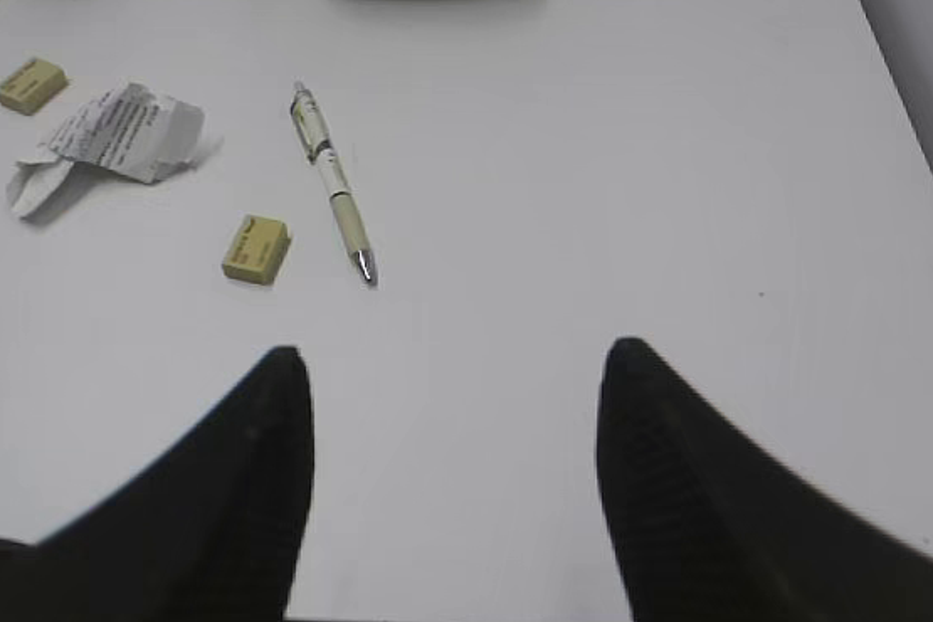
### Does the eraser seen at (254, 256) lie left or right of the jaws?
left

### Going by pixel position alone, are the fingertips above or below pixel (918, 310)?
Below

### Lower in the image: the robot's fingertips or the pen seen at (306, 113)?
The robot's fingertips

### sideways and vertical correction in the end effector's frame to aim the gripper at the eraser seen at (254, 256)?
Left by 94 mm; down by 101 mm

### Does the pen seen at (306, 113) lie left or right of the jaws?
left

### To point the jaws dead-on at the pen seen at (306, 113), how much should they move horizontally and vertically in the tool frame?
Left by 80 mm; down by 57 mm

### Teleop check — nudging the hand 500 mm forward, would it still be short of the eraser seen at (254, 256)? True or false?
False

